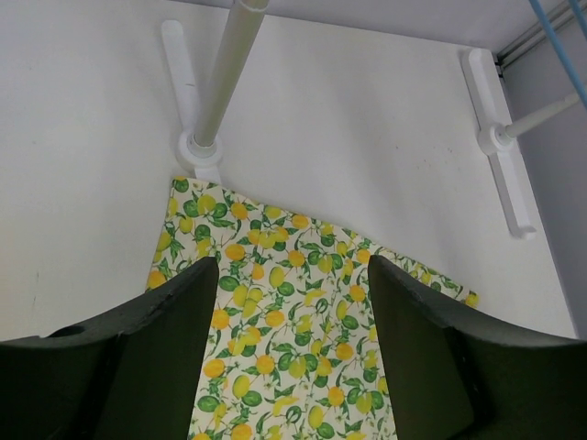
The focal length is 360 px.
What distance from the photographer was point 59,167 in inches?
15.79

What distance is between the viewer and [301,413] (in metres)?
0.42

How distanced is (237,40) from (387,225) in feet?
1.16

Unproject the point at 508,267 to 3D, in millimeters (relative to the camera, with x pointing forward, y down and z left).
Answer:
(601, 75, -359)

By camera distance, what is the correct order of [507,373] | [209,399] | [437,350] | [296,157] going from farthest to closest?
[296,157] > [209,399] > [437,350] > [507,373]

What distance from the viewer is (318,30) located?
0.59 m

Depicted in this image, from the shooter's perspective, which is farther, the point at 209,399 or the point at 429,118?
the point at 429,118

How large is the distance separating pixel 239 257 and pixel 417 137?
0.37m

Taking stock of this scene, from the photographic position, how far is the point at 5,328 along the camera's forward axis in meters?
0.35

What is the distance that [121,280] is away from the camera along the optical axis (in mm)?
395

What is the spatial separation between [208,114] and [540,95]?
0.69m

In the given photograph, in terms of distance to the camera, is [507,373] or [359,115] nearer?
[507,373]

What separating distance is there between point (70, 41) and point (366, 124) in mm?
419

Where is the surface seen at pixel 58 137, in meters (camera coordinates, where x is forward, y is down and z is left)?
(0.408, -0.098, 0.274)

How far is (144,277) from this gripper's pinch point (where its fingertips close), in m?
0.31

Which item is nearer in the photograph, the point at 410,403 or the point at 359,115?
the point at 410,403

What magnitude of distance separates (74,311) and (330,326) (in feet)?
0.96

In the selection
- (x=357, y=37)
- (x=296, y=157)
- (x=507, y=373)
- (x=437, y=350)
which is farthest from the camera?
(x=357, y=37)

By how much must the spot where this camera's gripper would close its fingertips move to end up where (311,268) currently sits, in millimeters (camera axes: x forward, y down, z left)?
(311, 40, -21)

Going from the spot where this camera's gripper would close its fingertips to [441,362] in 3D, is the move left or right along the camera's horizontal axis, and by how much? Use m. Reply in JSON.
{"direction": "right", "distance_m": 0.034}

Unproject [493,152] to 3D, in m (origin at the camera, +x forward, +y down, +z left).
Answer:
(0.640, -0.127, -0.355)

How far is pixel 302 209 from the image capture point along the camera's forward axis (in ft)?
1.62

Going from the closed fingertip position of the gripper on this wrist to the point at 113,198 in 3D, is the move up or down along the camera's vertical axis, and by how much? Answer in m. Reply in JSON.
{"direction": "up", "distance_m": 0.046}

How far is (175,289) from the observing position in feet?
0.35

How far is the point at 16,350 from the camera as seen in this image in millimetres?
44

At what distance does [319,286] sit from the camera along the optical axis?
460 millimetres

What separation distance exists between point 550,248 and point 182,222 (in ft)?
2.29
